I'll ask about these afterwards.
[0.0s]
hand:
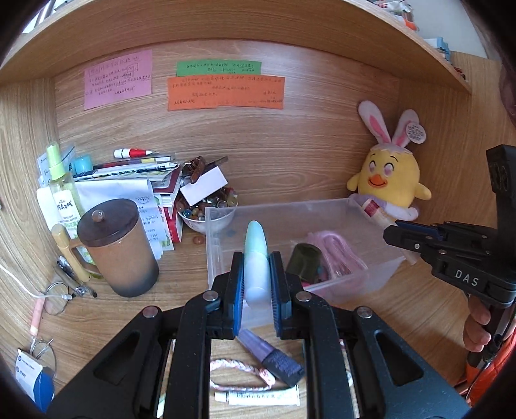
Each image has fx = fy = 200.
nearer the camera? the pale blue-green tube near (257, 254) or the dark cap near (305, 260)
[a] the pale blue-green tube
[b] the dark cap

[a]

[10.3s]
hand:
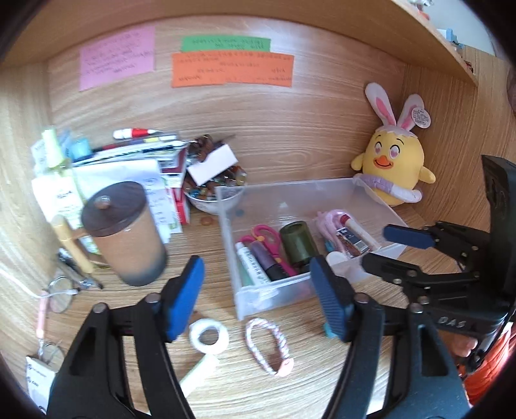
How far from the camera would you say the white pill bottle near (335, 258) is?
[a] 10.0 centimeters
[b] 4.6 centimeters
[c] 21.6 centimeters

[c]

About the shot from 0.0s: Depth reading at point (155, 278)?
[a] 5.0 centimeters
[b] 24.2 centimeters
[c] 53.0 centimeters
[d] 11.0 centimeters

[b]

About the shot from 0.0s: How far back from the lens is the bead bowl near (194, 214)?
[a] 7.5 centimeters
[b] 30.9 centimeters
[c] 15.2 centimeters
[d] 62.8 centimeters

[b]

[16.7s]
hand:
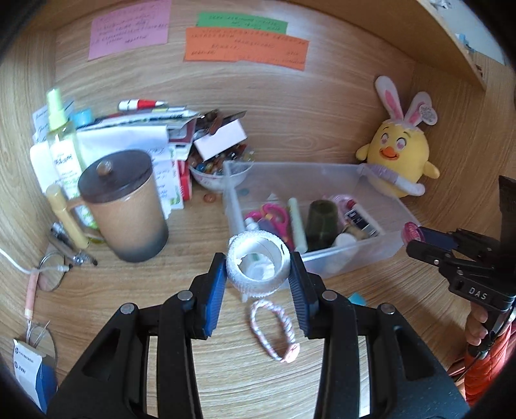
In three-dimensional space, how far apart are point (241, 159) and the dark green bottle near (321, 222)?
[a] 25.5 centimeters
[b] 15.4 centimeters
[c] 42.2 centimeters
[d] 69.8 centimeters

[b]

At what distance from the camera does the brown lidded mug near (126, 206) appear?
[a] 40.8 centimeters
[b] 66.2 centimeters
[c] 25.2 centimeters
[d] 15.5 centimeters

[d]

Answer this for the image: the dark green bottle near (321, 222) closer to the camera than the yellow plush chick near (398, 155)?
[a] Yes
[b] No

[a]

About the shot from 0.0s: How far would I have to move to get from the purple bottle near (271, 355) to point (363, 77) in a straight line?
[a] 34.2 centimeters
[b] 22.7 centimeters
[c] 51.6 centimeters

[c]

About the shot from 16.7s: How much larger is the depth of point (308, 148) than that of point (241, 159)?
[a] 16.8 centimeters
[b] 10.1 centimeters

[b]

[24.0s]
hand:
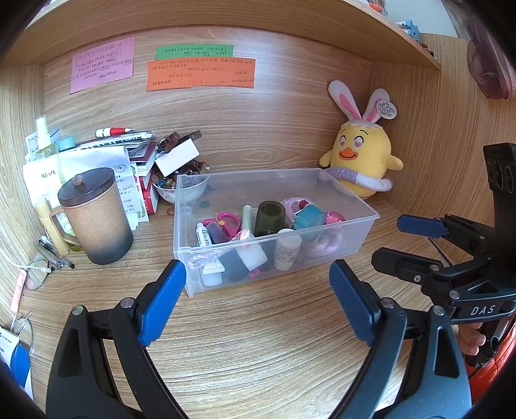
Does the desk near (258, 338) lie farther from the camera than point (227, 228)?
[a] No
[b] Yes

[a]

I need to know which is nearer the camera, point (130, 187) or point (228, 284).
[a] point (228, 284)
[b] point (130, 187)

[a]

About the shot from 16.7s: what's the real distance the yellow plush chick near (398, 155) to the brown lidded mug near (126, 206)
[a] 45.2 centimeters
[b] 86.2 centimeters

[a]

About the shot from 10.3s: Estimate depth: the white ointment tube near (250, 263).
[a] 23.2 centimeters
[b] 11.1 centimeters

[a]

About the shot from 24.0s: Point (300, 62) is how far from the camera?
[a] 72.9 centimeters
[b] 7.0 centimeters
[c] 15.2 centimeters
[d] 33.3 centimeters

[d]

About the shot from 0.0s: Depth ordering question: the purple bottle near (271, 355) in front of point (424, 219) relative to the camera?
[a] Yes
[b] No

[a]

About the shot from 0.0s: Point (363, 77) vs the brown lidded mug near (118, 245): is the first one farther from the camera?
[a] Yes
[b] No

[a]

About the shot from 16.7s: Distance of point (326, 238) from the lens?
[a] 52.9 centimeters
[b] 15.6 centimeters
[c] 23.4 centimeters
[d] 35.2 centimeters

[c]

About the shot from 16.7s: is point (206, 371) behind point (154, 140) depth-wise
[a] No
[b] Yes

[a]

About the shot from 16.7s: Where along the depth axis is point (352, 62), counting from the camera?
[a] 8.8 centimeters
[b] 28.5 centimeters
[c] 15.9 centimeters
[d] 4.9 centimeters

[b]

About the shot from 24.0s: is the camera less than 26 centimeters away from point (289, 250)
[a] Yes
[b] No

[a]

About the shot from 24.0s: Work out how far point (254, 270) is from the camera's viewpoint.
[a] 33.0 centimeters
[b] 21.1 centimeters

[b]

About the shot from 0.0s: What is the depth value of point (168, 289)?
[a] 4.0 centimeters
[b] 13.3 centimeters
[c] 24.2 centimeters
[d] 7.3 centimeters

[c]

